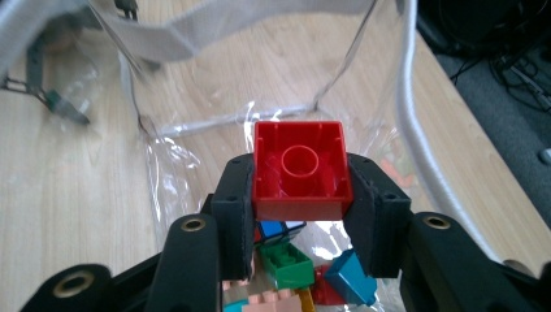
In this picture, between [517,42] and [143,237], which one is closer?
[143,237]

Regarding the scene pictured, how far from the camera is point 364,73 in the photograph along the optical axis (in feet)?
1.285

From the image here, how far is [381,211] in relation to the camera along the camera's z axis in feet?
0.230

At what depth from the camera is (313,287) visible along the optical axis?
235mm

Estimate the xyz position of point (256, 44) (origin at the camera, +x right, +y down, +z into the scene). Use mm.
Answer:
(-25, -148, 375)

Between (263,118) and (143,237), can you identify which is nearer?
(143,237)

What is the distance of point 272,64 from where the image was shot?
1.200 ft

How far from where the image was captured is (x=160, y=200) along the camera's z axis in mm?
267

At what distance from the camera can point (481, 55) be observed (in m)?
1.462

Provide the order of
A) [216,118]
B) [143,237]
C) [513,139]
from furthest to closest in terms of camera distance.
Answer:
[513,139], [216,118], [143,237]

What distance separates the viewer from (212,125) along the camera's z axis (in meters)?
0.308

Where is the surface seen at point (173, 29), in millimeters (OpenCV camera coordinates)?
(-51, -63, 140)

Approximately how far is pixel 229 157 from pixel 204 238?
0.785 feet

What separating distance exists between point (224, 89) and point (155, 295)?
309 mm

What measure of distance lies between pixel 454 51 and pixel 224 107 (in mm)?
1584

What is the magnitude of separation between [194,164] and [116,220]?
8.6 centimetres

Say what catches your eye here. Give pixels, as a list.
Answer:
- red toy brick [299,169]

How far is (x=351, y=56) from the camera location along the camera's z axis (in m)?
0.258
